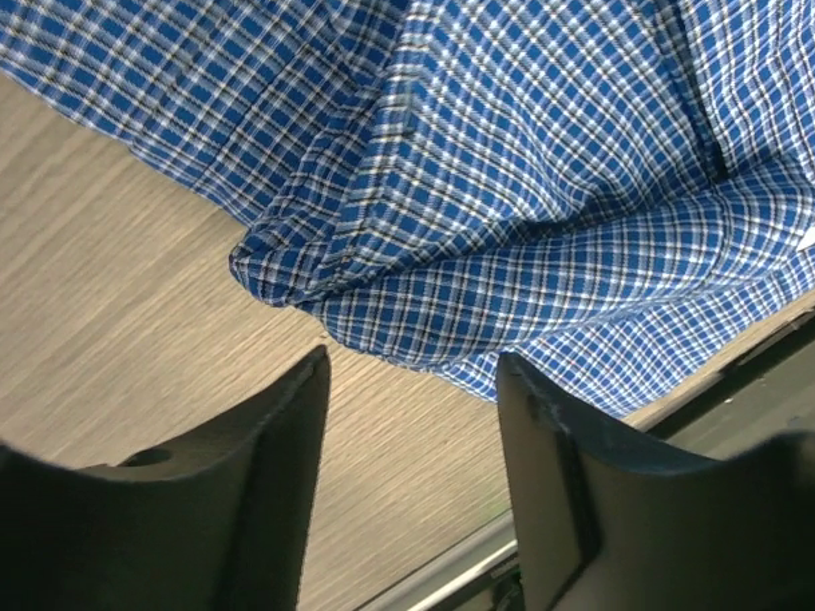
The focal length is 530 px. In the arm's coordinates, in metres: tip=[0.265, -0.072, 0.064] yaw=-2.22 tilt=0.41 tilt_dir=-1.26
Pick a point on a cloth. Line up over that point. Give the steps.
Cloth: pixel (572, 169)
Spot straight below the gripper: (416, 354)
Offset right in the picture ≈ 0.055 m
Offset up in the picture ≈ 0.043 m
Picture right, in the arm's axes = (cos(yaw), sin(yaw)) = (cos(-2.22), sin(-2.22)) = (-0.605, -0.797)
Picture up, in the arm's axes = (-sin(yaw), cos(yaw)) = (0.797, -0.605)
Move = offset right · picture right + offset up · picture up = 0.055 · (-0.605, -0.797) + 0.043 · (0.797, -0.605) = (0.001, -0.070) m
New position = tip + move = (0.265, -0.072) + (0.001, -0.070) = (0.266, -0.142) m
Length of the move = √(0.001² + (-0.070)²) = 0.070 m
Lined up to begin with (within 0.02 m)? 0.070 ≥ 0.02, so no
